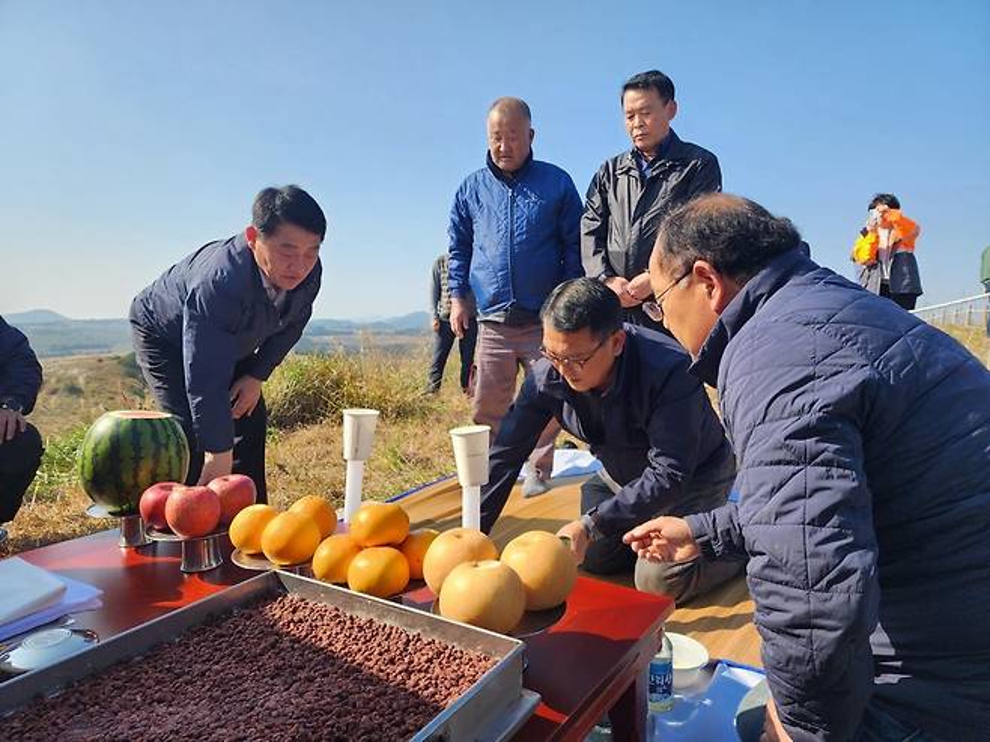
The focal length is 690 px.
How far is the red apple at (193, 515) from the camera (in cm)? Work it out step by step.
Edges: (165, 512), (221, 512)
Actual size ≈ 12.3 cm
Size in the image = 221 − 165 = 56 px
Depth = focal length × actual size / size in the image = 690 × 12.3 / 56 = 151.6 cm
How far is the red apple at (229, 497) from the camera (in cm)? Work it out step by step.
Edges: (214, 479), (230, 523)
Actual size ≈ 11.2 cm
Size in the image = √((230 − 214)² + (523 − 479)²) = 47 px
Depth = focal length × actual size / size in the image = 690 × 11.2 / 47 = 164.4 cm
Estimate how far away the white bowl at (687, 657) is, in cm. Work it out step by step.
Edges: (683, 634), (683, 690)
Actual size ≈ 14.8 cm
Size in the image = 690 − 634 = 56 px
Depth = focal length × actual size / size in the image = 690 × 14.8 / 56 = 182.4 cm
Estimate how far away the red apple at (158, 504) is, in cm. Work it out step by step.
Edges: (166, 481), (153, 530)
Actual size ≈ 11.5 cm
Size in the image = √((166 − 153)² + (530 − 481)²) = 51 px
Depth = focal length × actual size / size in the image = 690 × 11.5 / 51 = 155.6 cm
